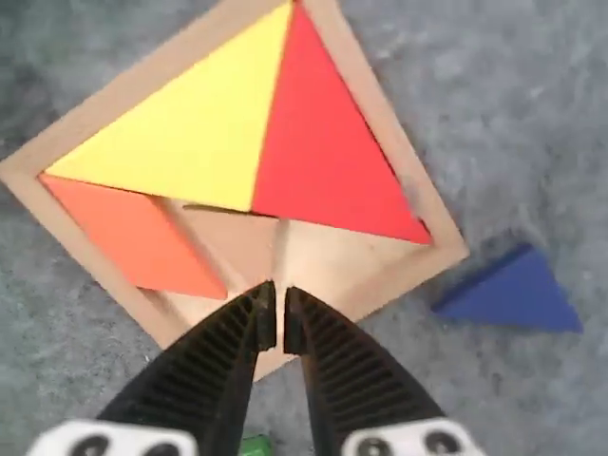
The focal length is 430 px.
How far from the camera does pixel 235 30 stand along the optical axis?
14.0cm

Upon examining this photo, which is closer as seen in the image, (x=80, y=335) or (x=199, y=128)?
(x=199, y=128)

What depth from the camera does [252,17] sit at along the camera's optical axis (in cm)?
13.9

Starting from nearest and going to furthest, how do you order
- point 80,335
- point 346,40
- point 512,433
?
point 346,40 → point 80,335 → point 512,433

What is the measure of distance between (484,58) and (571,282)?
108mm

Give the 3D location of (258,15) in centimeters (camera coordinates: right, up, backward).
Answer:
(-1.3, 6.7, -13.9)

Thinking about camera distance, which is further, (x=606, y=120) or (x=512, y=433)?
(x=512, y=433)

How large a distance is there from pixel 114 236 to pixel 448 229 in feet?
0.421

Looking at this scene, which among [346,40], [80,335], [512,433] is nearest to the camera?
[346,40]

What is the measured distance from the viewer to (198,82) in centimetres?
14.3

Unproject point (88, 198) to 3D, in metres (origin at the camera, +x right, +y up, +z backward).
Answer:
(-0.074, 0.009, -0.153)

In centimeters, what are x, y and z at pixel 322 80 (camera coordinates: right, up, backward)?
(0.8, 4.9, -14.7)

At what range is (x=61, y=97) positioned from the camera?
15.0 cm

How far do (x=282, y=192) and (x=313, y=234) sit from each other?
2.5 centimetres

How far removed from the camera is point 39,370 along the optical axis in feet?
0.606

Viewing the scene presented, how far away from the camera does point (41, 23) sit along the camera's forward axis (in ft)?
0.467

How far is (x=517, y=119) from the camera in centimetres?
16.7

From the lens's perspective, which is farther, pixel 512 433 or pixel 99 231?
pixel 512 433

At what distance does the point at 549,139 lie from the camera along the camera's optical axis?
171 mm

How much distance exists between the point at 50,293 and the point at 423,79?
0.545ft

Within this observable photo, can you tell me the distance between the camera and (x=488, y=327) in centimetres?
19.8

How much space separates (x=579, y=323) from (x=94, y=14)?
0.750 ft

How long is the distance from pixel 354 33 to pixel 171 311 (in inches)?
5.01
